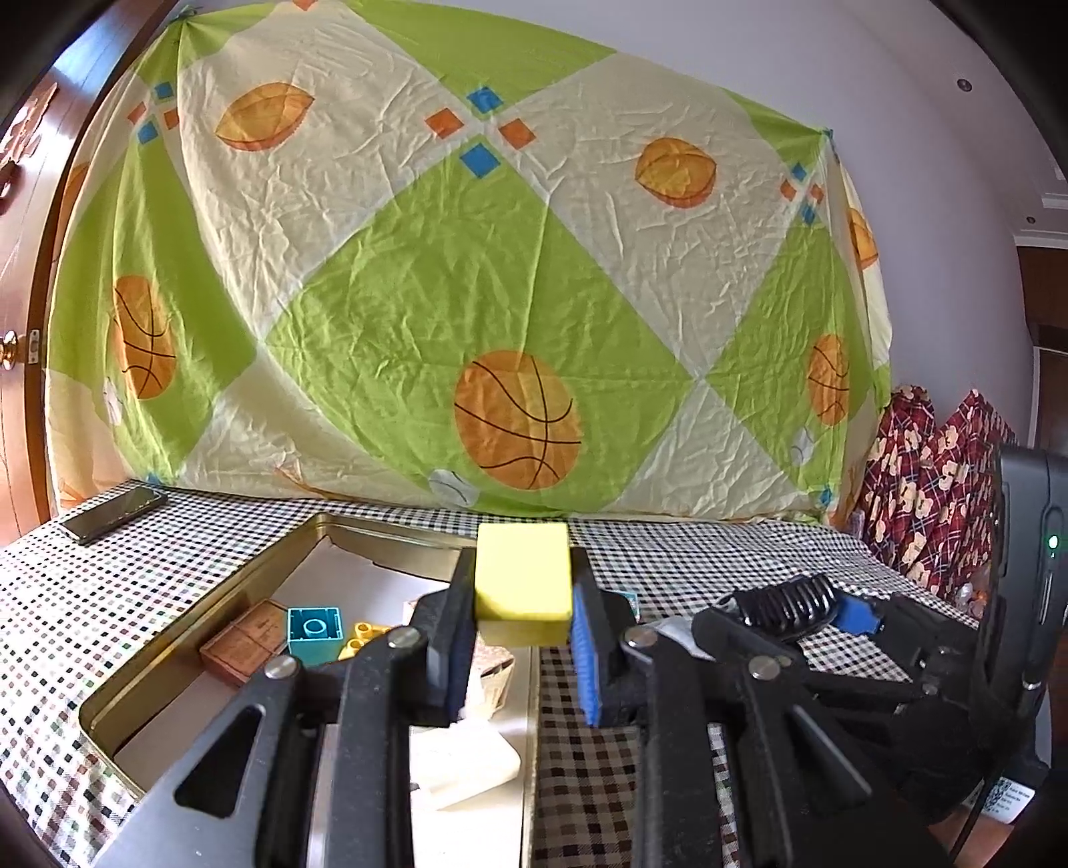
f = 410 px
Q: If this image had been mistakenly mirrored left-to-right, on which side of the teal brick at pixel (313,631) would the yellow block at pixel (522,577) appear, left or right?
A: Left
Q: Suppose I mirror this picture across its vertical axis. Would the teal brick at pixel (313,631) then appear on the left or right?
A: Right
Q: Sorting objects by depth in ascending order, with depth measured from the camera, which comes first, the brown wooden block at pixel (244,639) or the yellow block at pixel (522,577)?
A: The yellow block
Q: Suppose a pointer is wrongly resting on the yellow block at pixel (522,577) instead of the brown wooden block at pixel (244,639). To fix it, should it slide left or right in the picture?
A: Left
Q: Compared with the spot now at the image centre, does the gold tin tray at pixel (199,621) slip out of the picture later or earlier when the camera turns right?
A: Earlier
